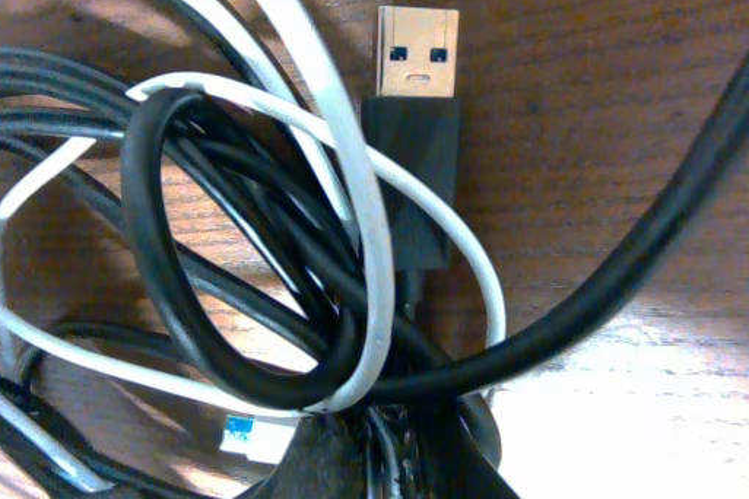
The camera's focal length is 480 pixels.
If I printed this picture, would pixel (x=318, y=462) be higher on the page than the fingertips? no
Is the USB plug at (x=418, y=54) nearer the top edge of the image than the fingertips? yes
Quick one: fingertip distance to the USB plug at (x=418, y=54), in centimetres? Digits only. 6.7
